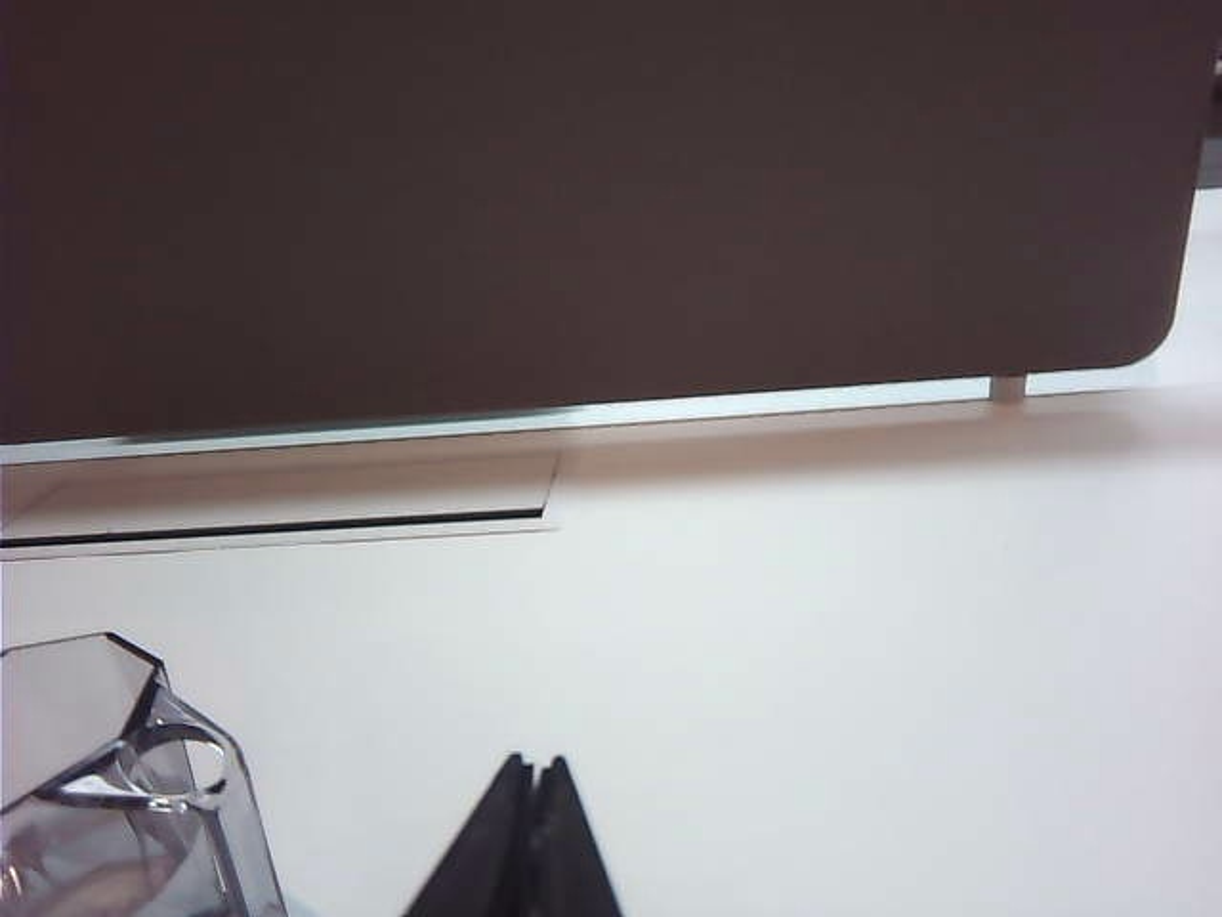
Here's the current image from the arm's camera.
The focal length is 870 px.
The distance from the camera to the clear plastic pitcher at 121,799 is 0.221 metres.
